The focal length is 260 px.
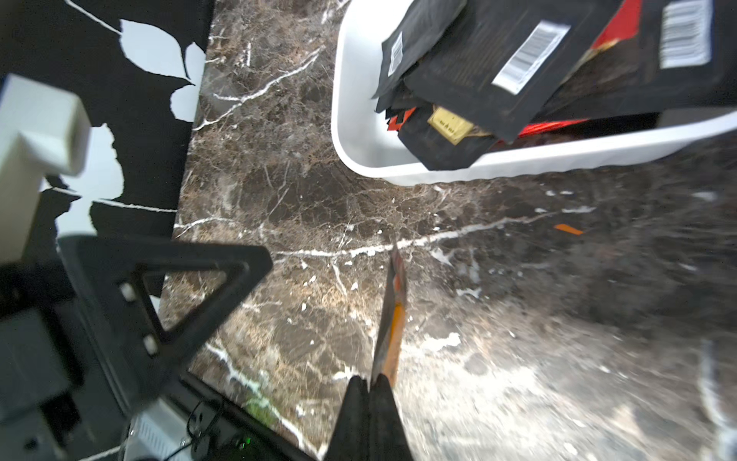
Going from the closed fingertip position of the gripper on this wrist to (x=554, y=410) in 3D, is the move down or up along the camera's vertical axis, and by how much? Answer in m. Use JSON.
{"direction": "down", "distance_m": 0.058}

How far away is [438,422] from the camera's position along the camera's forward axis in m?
0.21

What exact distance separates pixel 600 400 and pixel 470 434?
0.09m

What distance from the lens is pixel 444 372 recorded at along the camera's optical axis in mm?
209

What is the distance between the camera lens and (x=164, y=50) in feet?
1.46

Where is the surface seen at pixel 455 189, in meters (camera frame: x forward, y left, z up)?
(0.222, -0.078, 0.038)

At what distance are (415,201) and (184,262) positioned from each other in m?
0.18

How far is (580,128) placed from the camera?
16.9cm

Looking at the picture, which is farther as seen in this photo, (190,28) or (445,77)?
(190,28)

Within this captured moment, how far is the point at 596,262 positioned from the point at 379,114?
0.20 m

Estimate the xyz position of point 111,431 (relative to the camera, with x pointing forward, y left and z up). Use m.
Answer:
(0.084, 0.083, -0.059)

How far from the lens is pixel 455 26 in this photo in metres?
0.17

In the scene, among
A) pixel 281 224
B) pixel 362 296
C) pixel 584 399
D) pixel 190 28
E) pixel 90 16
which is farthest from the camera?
pixel 190 28

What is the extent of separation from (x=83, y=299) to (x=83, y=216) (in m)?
0.44

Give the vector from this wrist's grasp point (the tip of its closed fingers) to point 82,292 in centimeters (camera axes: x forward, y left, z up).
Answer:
(-0.6, 9.8, 3.3)

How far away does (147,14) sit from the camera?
42.1 centimetres

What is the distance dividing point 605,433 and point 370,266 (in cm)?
19.1

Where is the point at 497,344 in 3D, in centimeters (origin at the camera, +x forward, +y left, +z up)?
(19.3, -10.0, -7.5)

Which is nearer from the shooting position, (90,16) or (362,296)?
(362,296)

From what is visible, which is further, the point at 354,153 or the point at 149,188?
the point at 149,188

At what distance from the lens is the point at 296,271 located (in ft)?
0.98

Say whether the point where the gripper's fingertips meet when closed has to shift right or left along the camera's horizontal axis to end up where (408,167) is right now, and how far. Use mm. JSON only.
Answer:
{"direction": "right", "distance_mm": 29}

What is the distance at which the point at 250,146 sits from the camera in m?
0.37

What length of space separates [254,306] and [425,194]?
0.24 metres

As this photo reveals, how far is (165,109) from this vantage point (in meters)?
0.45

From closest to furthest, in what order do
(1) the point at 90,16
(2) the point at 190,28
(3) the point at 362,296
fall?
(3) the point at 362,296 < (1) the point at 90,16 < (2) the point at 190,28

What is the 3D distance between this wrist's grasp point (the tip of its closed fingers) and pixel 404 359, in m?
0.14
